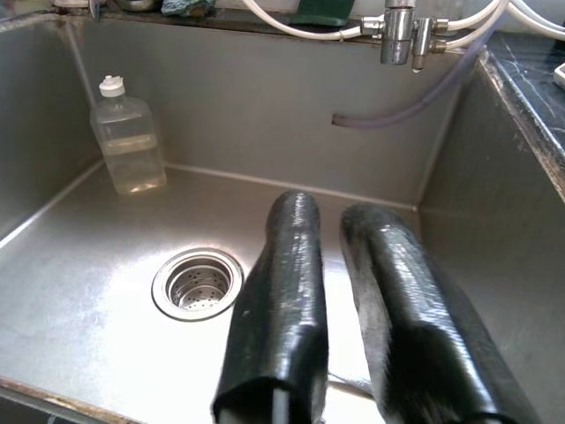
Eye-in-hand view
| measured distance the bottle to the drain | 221 millimetres. |
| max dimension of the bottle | 166 millimetres. |
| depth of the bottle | 474 millimetres. |
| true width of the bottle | 78 millimetres. |
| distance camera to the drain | 432 millimetres. |
